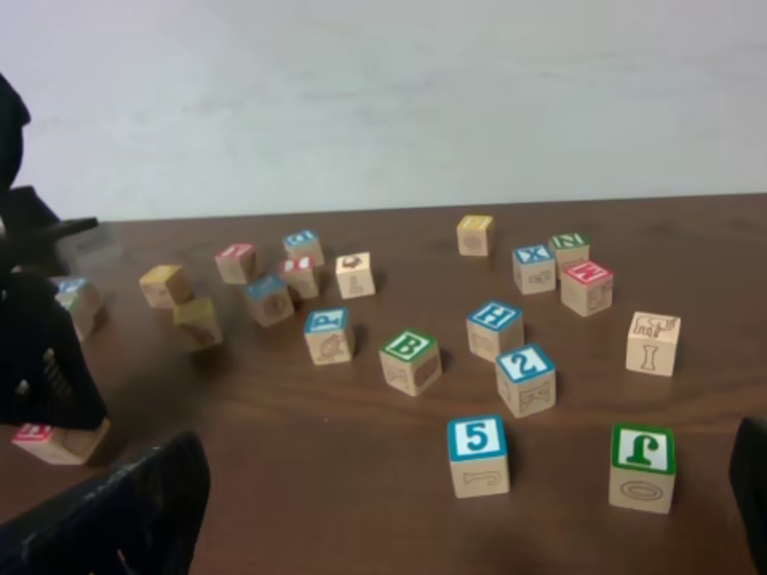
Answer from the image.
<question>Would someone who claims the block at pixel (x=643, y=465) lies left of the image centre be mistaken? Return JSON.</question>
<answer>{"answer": "yes"}</answer>
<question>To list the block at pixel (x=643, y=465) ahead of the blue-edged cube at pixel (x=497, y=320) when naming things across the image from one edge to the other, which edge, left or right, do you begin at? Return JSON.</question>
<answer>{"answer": "right"}</answer>
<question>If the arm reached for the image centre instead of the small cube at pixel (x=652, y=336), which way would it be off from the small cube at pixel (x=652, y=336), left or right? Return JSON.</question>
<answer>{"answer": "left"}</answer>
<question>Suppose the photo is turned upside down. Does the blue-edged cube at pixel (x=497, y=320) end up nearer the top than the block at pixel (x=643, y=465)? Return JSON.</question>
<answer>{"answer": "no"}</answer>
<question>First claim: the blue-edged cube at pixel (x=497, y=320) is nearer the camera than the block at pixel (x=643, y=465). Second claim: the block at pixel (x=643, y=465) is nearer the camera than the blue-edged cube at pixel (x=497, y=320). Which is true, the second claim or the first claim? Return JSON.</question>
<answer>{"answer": "the second claim"}</answer>
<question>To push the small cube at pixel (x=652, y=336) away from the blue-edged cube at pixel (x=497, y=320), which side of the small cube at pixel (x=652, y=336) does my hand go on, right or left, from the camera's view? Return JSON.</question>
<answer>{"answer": "left"}</answer>
